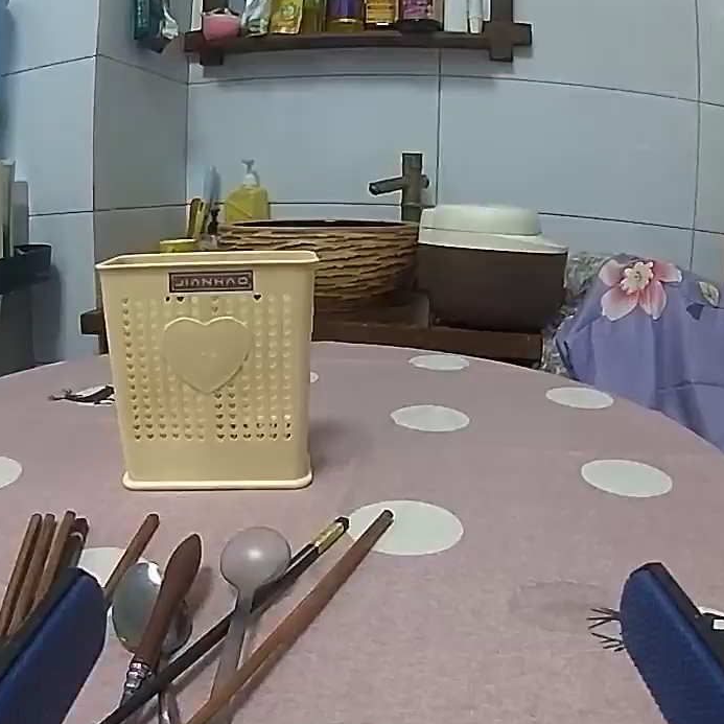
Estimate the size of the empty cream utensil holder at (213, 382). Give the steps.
Actual size ≈ 13.0 cm
Edge pixels: (112, 371), (308, 369)
Apparent size = √((308 − 112)² + (371 − 369)²) = 196 px
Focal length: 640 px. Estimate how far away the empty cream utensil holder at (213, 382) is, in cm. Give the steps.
Depth = focal length × actual size ÷ apparent size = 640 × 13.0 ÷ 196 = 42.4 cm
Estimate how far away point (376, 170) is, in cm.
136.9
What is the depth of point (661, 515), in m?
0.393
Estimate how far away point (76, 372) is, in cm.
70.2
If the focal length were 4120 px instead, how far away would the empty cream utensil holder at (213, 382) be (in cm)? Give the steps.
Depth = focal length × actual size ÷ apparent size = 4120 × 13.0 ÷ 196 = 273.3 cm
